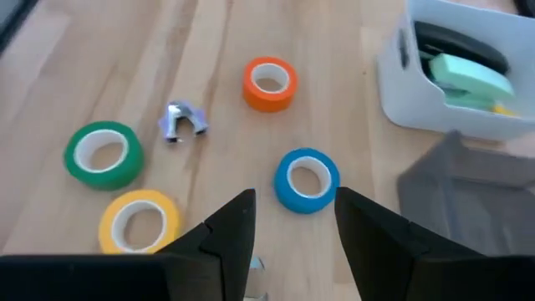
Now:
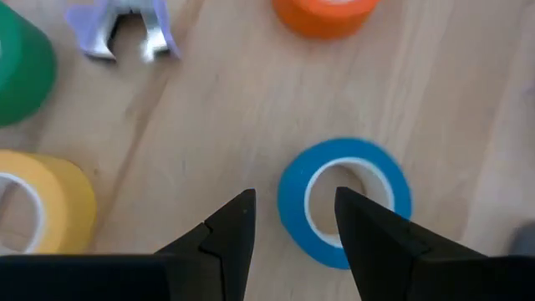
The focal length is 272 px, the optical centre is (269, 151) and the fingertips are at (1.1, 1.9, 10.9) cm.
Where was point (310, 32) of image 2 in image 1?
[268, 109]
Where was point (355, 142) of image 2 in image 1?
[303, 149]
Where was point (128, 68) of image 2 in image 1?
[181, 144]
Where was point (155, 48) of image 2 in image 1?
[197, 130]
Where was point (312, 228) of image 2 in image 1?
[296, 192]
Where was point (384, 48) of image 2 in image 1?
[305, 109]
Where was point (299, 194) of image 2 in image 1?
[284, 177]
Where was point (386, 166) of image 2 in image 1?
[321, 158]
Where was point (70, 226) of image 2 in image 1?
[177, 226]
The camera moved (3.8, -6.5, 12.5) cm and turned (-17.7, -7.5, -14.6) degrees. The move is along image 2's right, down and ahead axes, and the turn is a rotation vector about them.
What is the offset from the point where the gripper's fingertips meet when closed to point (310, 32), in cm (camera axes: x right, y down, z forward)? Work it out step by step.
Same point in image 1: (268, 109)
Lens distortion: small, but the parallax is too slight for a reliable depth
Depth ~ 14.9 cm
Right of the camera = (x - centre x) * depth / focal length = (310 - 269) * 14.9 / 272 = 2.2 cm
Down from the camera = (y - centre y) * depth / focal length = (32 - 151) * 14.9 / 272 = -6.5 cm
From the fingertips = (right, down, depth) - fingertips = (2.2, -6.5, 14.9) - (1.1, 1.9, 10.9) = (1.1, -8.4, 4.0) cm
Between the fingers? no
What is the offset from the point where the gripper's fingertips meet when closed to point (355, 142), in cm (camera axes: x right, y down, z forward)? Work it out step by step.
Same point in image 1: (303, 149)
Lens distortion: small
With the camera's turn undone = (303, 149) rotated by (17.7, 7.5, 14.6) degrees = (353, 76)
Shift in y = 76 - 142 = -66 px
Pixels from centre = 76 - 151 = -75 px
Depth = (focal length * move down - pixels from centre * move ahead) / shift = (272 * (-6.5) - (-75) * 12.5) / (-66) = (-1768 - (-937.5)) / (-66) = -830.5 / (-66) = 12.6 cm
Right of the camera = (x - centre x) * depth / focal length = (355 - 269) * 12.6 / 272 = 4.0 cm
Down from the camera = (y - centre y) * depth / focal length = (142 - 151) * 12.6 / 272 = -0.4 cm
From the fingertips = (right, down, depth) - fingertips = (4.0, -0.4, 12.6) - (1.1, 1.9, 10.9) = (2.9, -2.3, 1.7) cm
Between the fingers? no
